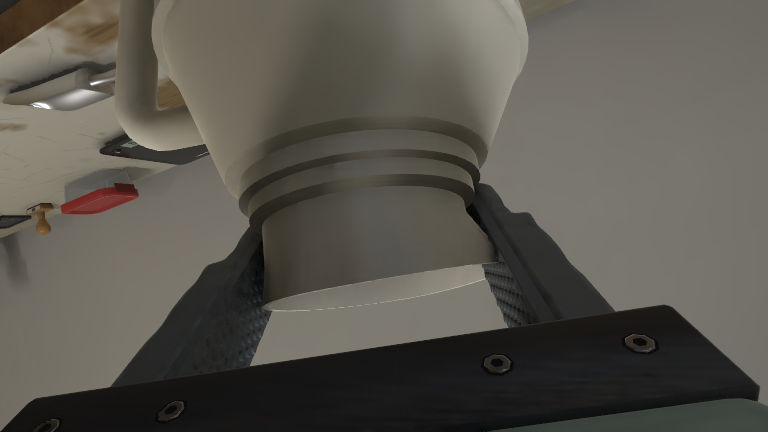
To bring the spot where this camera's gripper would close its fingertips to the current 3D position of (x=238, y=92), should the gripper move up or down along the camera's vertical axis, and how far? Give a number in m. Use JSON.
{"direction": "up", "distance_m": 0.039}

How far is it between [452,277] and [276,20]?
0.352 ft

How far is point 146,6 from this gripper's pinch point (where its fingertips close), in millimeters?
158

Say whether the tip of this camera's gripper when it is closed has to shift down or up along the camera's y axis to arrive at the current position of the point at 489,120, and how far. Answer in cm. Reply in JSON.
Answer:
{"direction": "up", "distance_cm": 3.6}

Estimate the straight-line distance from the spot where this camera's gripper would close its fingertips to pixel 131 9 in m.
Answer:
0.159

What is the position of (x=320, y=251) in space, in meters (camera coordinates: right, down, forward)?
(-0.017, 0.010, 0.121)

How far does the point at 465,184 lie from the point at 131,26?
0.181 metres

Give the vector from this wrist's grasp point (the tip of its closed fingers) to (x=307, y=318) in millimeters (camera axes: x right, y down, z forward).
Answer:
(-174, 234, 860)

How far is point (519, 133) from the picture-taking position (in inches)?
34.58

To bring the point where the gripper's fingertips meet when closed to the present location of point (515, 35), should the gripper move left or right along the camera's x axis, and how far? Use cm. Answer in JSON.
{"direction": "right", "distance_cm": 4.6}

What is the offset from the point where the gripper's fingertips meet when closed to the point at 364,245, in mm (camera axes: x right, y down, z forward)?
(-1, 3, -67)

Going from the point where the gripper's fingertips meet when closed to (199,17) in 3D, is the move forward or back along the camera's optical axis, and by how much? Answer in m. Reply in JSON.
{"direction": "back", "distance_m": 0.062}

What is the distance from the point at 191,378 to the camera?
7.6 cm

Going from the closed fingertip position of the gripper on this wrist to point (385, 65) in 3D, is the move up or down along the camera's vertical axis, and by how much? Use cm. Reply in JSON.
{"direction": "up", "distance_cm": 4.4}

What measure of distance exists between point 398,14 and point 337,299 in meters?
0.110

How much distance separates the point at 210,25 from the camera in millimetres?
122

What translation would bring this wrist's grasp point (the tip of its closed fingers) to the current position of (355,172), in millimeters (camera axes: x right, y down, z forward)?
(-3, -17, -65)

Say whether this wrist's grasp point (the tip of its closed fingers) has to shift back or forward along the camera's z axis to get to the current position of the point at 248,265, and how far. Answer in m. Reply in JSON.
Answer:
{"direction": "back", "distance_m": 0.040}

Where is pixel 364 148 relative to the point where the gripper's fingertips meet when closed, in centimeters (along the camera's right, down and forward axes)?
(-0.1, -2.3, -6.6)

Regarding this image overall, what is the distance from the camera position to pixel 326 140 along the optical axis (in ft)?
0.396
